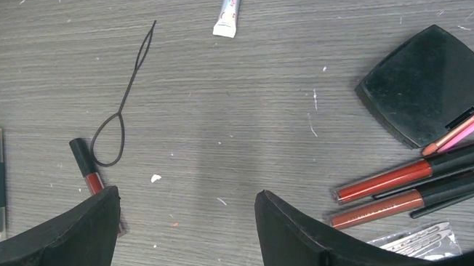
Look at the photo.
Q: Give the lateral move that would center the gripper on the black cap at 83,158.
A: left 10.0cm
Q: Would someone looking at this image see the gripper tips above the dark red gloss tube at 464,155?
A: no
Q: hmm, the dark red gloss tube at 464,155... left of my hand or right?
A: right
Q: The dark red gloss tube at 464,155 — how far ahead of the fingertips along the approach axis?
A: 5.7cm
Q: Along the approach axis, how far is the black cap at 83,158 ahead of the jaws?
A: 11.1cm
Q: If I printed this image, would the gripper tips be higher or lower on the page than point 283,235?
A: higher
